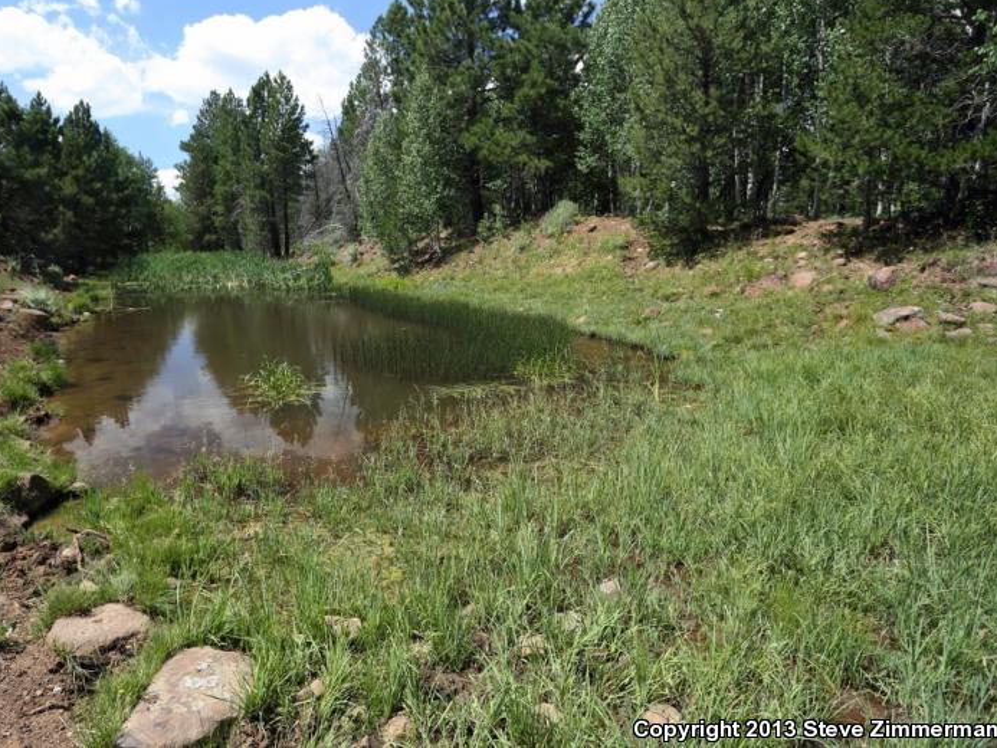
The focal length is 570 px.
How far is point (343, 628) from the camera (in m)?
3.764
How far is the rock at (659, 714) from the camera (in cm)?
305.1
